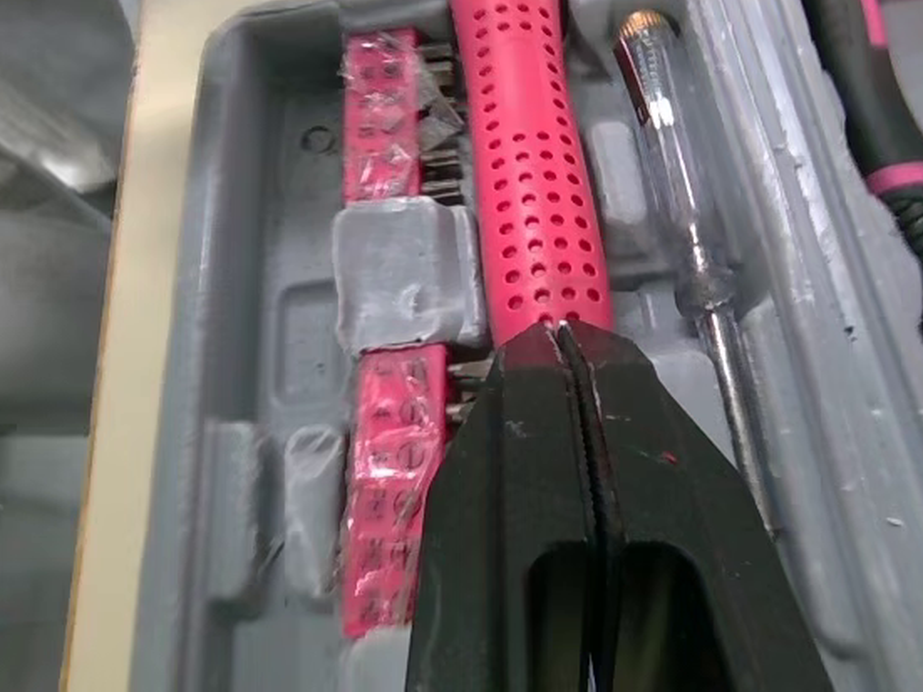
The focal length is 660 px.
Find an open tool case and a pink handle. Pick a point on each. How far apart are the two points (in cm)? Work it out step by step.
Open tool case: at (191, 307), depth ≈ 12.9 cm
Pink handle: at (525, 171), depth ≈ 12.5 cm
Offset across the image ≈ 7.1 cm
Depth offset = 12.9 − 12.5 = 0.4 cm
Distance = √(offset across the image² + depth offset²) = √(7.1² + 0.4²) = 7.1 cm
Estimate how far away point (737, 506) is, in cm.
6.0
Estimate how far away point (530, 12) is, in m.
0.140
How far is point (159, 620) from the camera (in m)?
0.105
